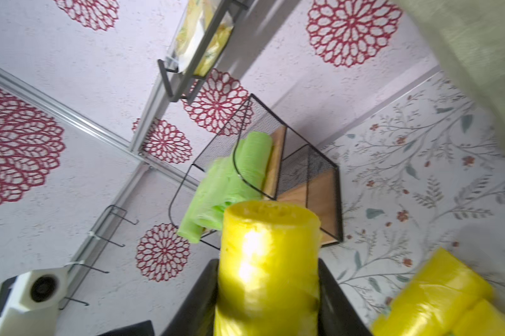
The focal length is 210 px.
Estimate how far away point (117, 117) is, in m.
0.702
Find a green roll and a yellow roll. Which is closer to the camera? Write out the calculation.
Green roll: at (253, 154), depth: about 36.6 cm
Yellow roll: at (268, 300), depth: about 6.7 cm
Comparison: 6.7 < 36.6
Closer: yellow roll
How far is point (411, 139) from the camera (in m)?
0.374
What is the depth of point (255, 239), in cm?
6.8
